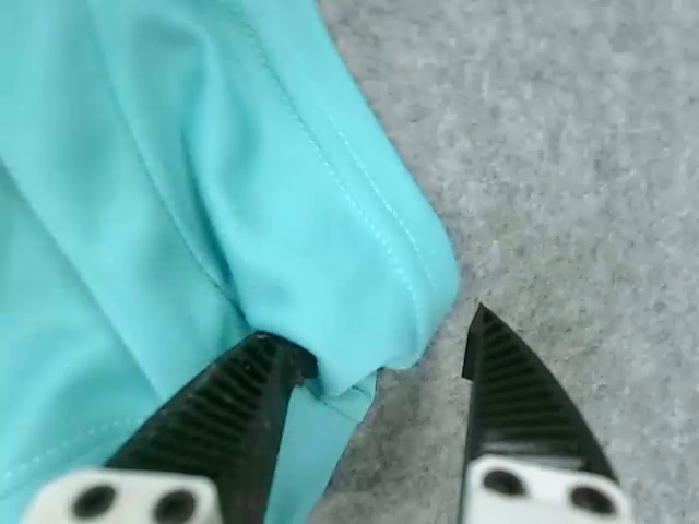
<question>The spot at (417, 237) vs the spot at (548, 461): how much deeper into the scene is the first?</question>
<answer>4.4 cm</answer>
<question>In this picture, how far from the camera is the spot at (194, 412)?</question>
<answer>9.3 cm</answer>
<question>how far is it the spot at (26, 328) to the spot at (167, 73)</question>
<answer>6.8 cm</answer>
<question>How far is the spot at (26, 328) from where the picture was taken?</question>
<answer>11.7 cm</answer>
